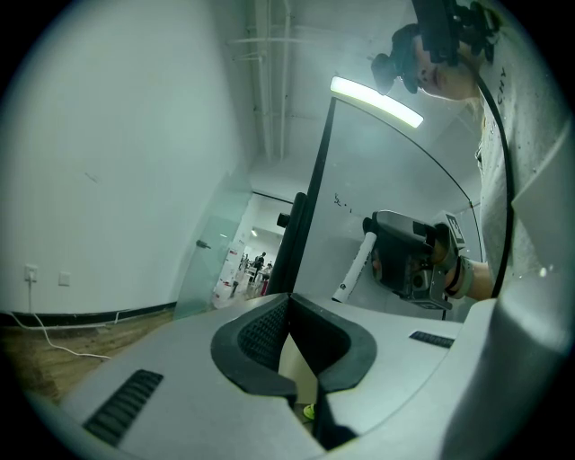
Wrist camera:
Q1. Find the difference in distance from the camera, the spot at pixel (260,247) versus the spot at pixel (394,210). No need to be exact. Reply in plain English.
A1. by 2.9 metres

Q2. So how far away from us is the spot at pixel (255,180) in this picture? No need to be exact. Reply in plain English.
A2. Roughly 2.8 metres.

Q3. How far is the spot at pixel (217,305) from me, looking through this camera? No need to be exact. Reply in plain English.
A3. Estimated at 2.2 metres.

